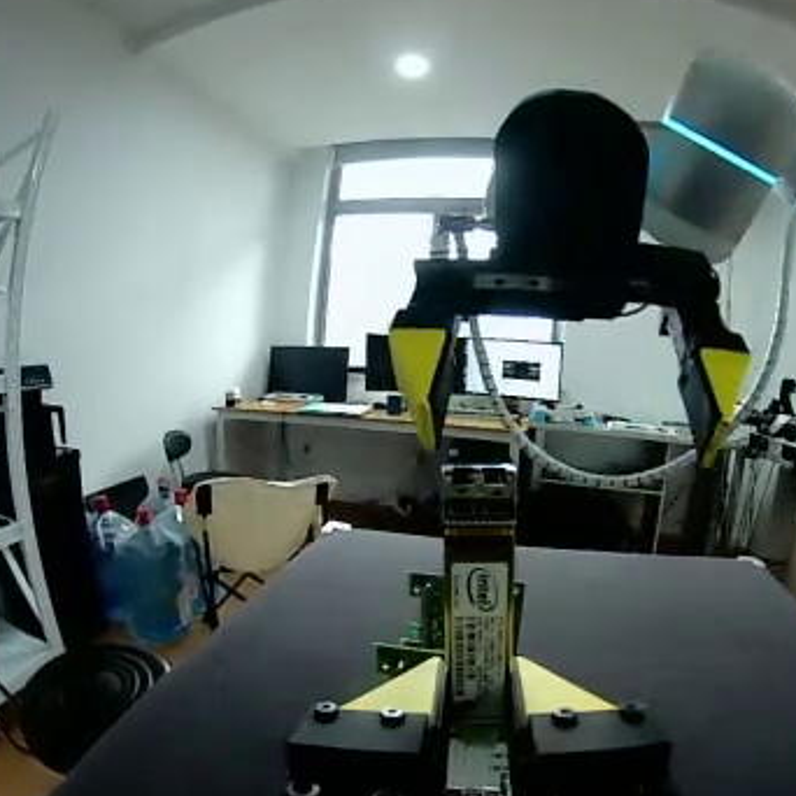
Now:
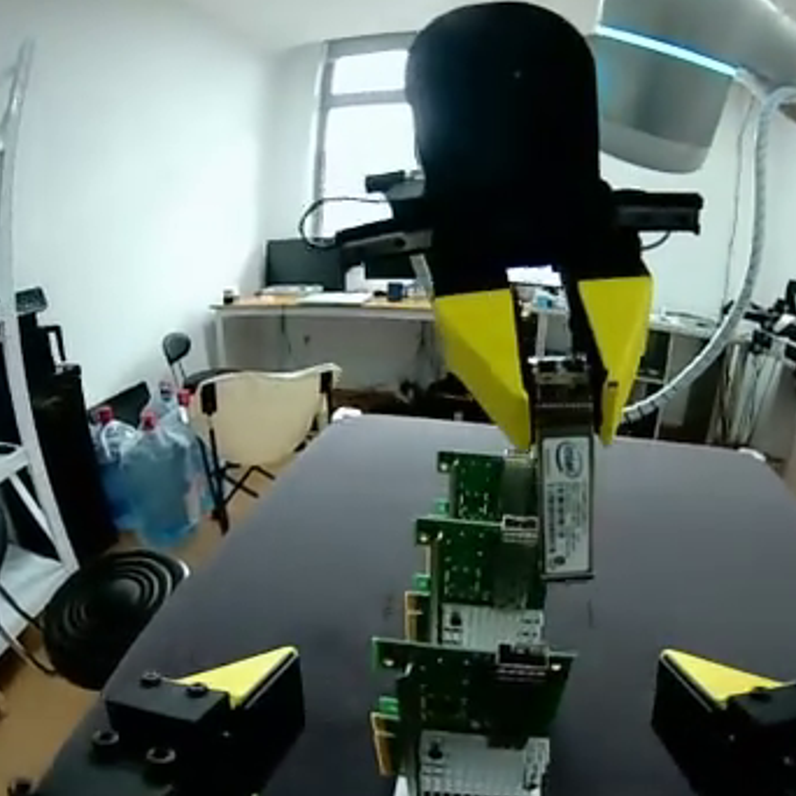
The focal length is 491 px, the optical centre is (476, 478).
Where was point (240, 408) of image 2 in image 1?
[235, 512]
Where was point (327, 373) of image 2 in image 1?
[323, 484]
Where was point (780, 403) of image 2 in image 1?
[779, 506]
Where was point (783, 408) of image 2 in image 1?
[782, 510]
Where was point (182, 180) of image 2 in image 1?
[191, 277]
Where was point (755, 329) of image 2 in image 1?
[751, 433]
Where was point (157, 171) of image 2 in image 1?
[167, 264]
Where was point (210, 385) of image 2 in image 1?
[206, 486]
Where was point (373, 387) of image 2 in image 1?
[370, 501]
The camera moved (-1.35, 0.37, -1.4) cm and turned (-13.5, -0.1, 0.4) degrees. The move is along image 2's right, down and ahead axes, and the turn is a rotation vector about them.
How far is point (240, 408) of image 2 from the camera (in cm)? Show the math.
Match in image 1: (235, 512)
Lens distortion: too large to triangulate
Depth by eye ≈ 134.0 cm
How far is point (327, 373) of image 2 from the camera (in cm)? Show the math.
Match in image 1: (323, 484)
Lens distortion: too large to triangulate
Depth by eye ≈ 145.1 cm
